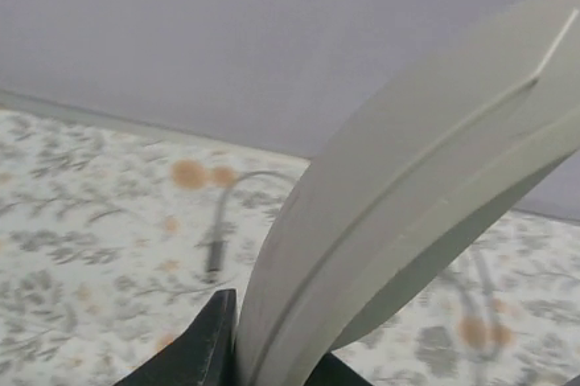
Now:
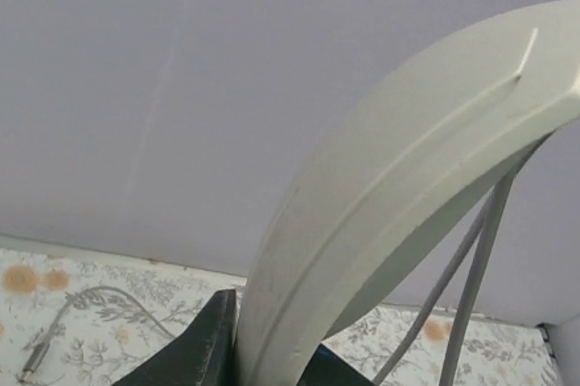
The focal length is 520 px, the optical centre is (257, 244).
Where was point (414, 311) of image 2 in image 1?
out of view
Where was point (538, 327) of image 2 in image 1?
out of view
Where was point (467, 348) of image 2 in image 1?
out of view
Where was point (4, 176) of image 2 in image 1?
[179, 61]
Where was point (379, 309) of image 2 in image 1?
[549, 225]
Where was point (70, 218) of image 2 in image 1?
[237, 111]
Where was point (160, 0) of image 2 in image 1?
out of view
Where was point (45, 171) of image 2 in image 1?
[223, 55]
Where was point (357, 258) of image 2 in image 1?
moved
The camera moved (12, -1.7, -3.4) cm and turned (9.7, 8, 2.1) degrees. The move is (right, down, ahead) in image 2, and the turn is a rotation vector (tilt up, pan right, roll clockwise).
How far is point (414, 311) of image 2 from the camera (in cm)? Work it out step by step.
Same point in image 1: out of view, so can't triangulate
Depth by eye: about 83.9 cm
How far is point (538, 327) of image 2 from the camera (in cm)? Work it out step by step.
Same point in image 1: out of view, so can't triangulate
Depth by eye: about 94.9 cm
